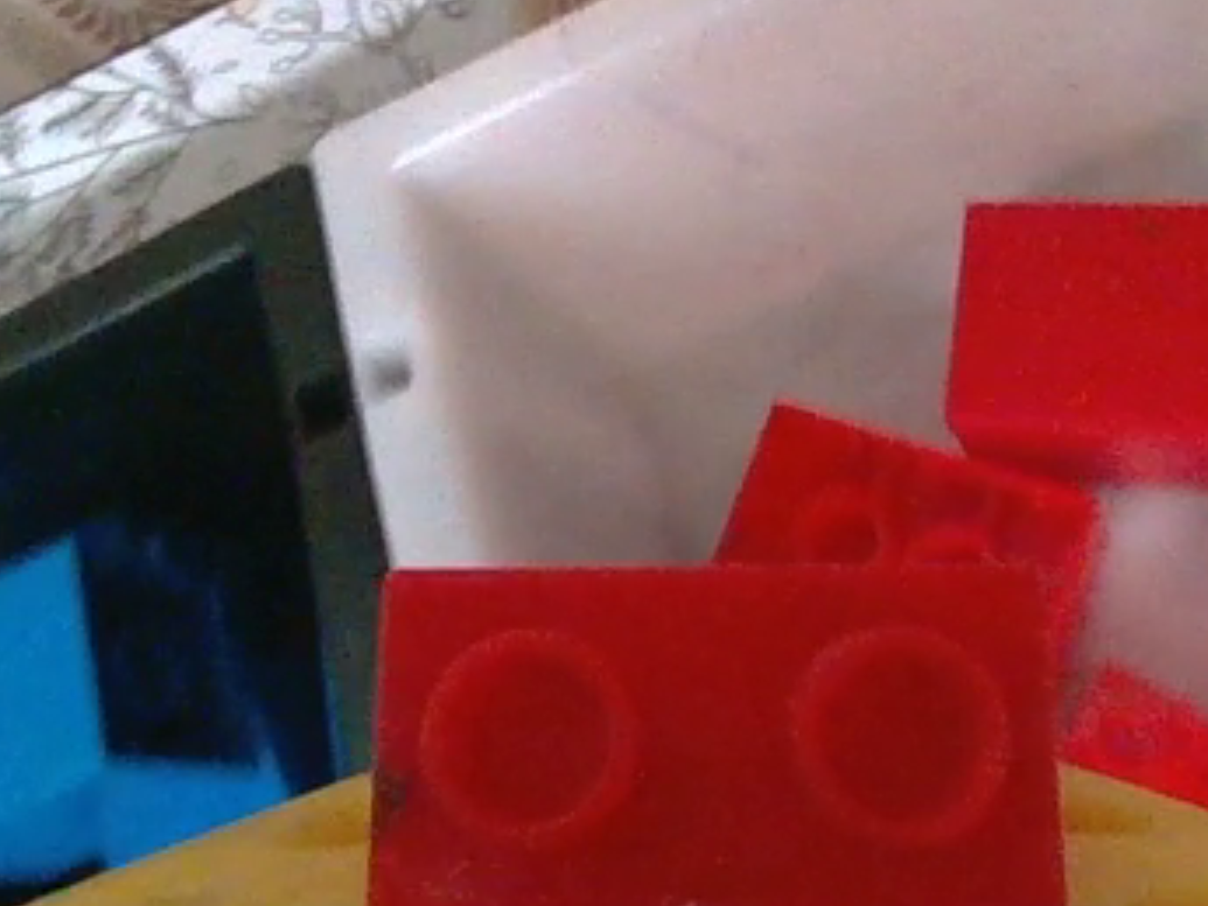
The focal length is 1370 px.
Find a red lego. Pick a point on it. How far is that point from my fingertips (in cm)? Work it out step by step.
Where the fingertips would meet: at (713, 827), depth ≈ 9.3 cm
Red lego: at (716, 851), depth ≈ 6.1 cm
Forward = object depth - fingertip depth = 6.1 - 9.3 = -3.2 cm
Right of the fingertips ≈ 0.0 cm
Down from the fingertips ≈ -1.1 cm
Straight-line distance = √(forward² + right² + down²) = √((-3.2)² + 0.0² + (-1.1)²) = 3.4 cm
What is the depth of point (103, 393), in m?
0.187
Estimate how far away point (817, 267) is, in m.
0.219
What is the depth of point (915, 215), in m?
0.213
